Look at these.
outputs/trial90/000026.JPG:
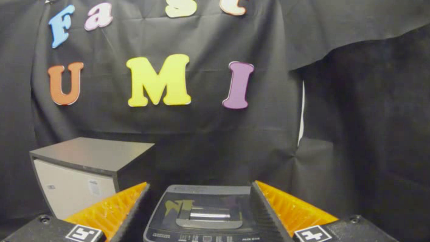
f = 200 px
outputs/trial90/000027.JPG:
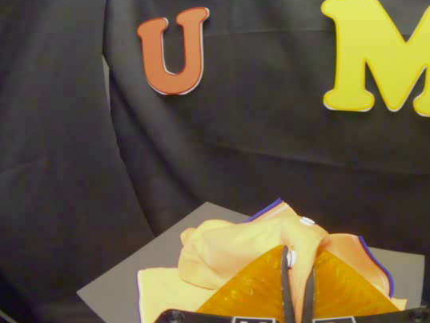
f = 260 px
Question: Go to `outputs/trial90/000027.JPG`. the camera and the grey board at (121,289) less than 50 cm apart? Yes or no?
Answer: yes

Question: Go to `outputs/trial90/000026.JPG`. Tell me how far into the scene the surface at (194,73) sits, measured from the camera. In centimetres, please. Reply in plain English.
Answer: Along the camera's viewing axis, the surface at (194,73) is 100 cm out.

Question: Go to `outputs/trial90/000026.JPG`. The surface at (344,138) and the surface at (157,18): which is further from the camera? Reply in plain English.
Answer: Depth comparison of the surface at (344,138) and the surface at (157,18): the farther is the surface at (157,18).

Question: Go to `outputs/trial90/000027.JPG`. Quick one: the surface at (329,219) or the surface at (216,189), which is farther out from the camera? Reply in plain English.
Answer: Of the pair the surface at (216,189) and the surface at (329,219), the one farther out is the surface at (216,189).

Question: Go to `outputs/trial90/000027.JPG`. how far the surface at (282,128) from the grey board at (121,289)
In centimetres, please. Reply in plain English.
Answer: From the surface at (282,128) to the grey board at (121,289) it is 55 cm.

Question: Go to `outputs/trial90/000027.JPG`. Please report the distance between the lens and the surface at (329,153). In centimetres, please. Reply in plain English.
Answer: Along the camera's viewing axis, the surface at (329,153) is 58 cm out.

